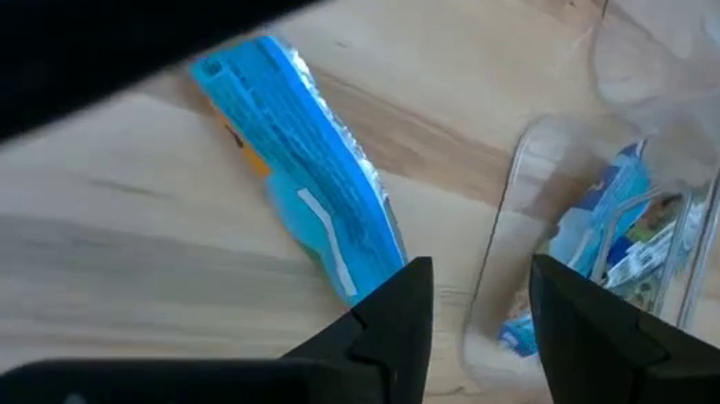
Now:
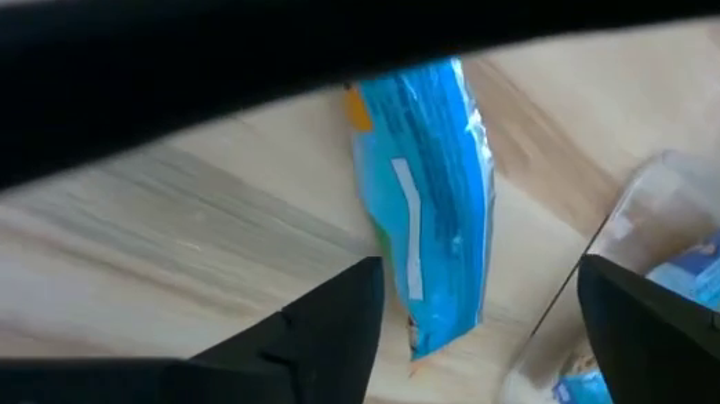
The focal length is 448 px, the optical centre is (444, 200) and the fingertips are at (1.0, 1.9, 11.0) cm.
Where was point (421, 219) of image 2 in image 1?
[335, 231]
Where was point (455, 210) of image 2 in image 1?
[356, 215]
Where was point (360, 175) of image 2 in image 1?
[279, 211]
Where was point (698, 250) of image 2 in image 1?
[593, 188]
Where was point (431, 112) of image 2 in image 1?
[310, 147]
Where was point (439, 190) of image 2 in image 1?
[339, 204]
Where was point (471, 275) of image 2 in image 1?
[389, 262]
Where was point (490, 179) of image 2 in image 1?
[378, 184]
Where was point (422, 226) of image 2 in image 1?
[338, 236]
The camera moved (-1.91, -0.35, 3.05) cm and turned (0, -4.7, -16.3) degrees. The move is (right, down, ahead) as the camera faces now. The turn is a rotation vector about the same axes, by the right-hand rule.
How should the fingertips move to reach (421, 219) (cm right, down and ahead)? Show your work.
Match in image 1: (335, 231)
Lens distortion: small
Corrected for the turn = (335, 231) rotated by (0, 4.7, 16.3) degrees = (369, 204)
Shift in x = 369 − 421 = -52 px
Pixels from centre = 369 − 444 = -75 px
Depth = (focal length × move right − pixels from centre × move ahead) ÷ shift = (448 × (-1.91) − (-75) × 3.05) ÷ (-52) = (-855.68 − (-228.75)) ÷ (-52) = -626.93 ÷ (-52) = 12.1 cm
Right of the camera = (x − centre x) × depth ÷ focal length = (421 − 444) × 12.1 ÷ 448 = -0.6 cm
Down from the camera = (y − centre y) × depth ÷ focal length = (219 − 200) × 12.1 ÷ 448 = 0.5 cm
From the fingertips = (right, down, depth) − fingertips = (-0.6, 0.5, 12.1) − (1.0, 1.9, 11.0) = (-1.6, -1.4, 1.1) cm
Between the fingers? no
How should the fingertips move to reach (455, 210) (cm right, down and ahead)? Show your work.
Match in image 1: (356, 215)
Lens distortion: small
Corrected for the turn = (356, 215) rotated by (0, 4.7, 16.3) degrees = (393, 195)
Shift in x = 393 − 455 = -62 px
Pixels from centre = 393 − 444 = -51 px
Depth = (focal length × move right − pixels from centre × move ahead) ÷ shift = (448 × (-1.91) − (-51) × 3.05) ÷ (-62) = (-855.68 − (-155.55)) ÷ (-62) = -700.13 ÷ (-62) = 11.3 cm
Right of the camera = (x − centre x) × depth ÷ focal length = (455 − 444) × 11.3 ÷ 448 = 0.3 cm
Down from the camera = (y − centre y) × depth ÷ focal length = (210 − 200) × 11.3 ÷ 448 = 0.3 cm
From the fingertips = (right, down, depth) − fingertips = (0.3, 0.3, 11.3) − (1.0, 1.9, 11.0) = (-0.7, -1.6, 0.3) cm
Between the fingers? maybe
